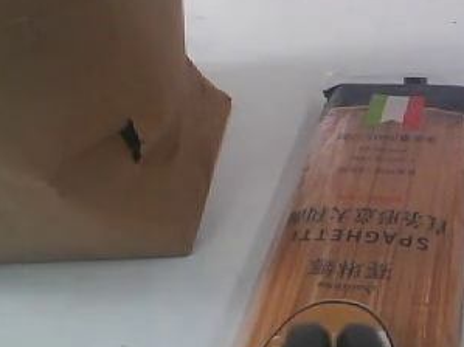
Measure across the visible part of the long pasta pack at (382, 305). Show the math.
Physical span ≈ 8.9 cm
Edge pixels: (267, 262), (460, 335)
Apparent span = √((460 - 267)² + (335 - 262)²) = 206 px
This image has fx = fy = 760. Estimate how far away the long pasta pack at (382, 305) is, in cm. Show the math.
Distance from the camera = focal length × physical span / apparent span = 760 × 8.9 / 206 = 32.8 cm
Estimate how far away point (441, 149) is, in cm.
37.7
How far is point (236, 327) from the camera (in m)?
0.33
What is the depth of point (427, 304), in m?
0.30
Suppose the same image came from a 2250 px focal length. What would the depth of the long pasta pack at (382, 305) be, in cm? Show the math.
Distance from the camera = focal length × physical span / apparent span = 2250 × 8.9 / 206 = 97.2 cm
